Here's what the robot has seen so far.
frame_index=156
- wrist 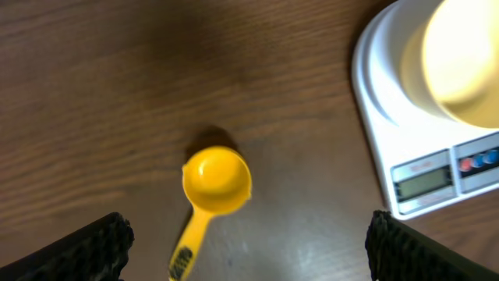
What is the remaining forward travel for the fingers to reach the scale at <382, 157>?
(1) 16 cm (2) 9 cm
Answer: 1
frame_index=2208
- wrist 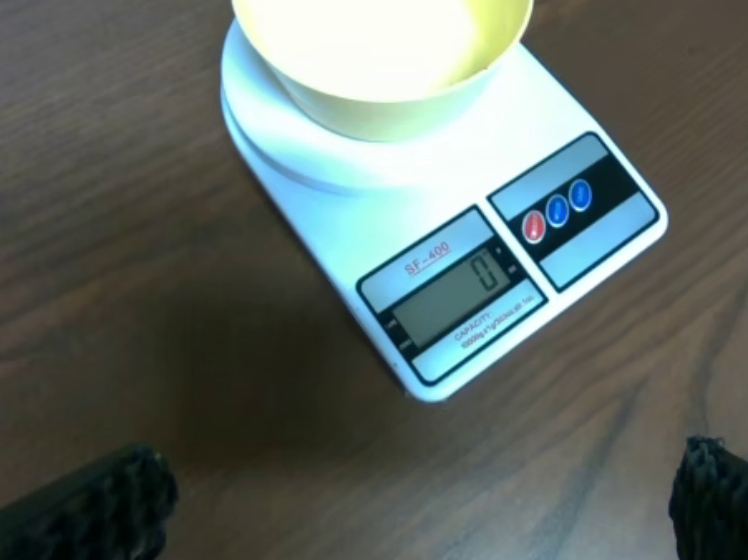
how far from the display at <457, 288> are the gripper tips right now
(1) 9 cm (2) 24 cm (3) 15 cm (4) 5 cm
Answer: 3
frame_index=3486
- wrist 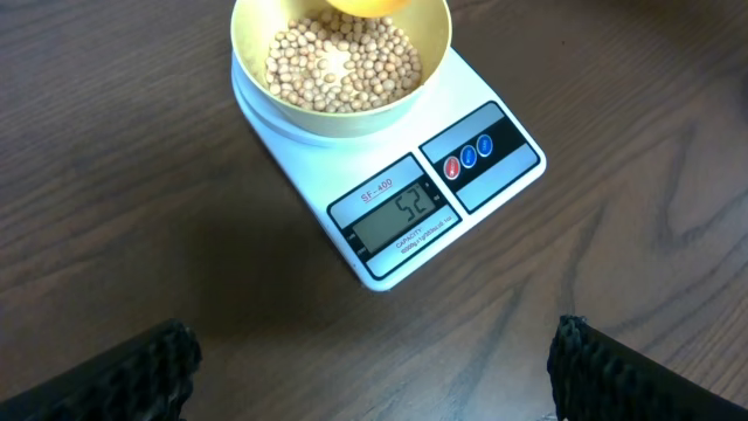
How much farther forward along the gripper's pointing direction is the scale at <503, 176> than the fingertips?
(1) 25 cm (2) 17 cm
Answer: 2
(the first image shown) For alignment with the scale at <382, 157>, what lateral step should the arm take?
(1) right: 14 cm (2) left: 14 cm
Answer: 1
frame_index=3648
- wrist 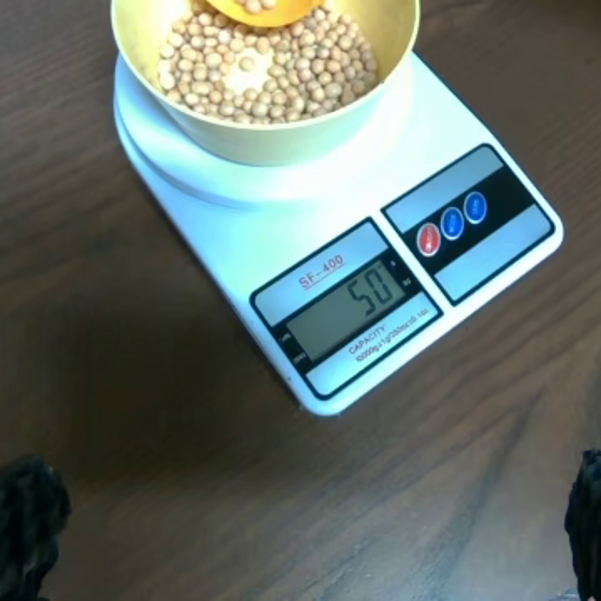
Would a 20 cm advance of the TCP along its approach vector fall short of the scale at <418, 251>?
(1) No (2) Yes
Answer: 1
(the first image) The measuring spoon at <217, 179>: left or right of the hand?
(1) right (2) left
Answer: 2
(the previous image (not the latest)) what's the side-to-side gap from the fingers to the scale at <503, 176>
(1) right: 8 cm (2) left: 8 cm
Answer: 1
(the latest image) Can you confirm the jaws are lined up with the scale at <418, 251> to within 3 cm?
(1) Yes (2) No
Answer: 2
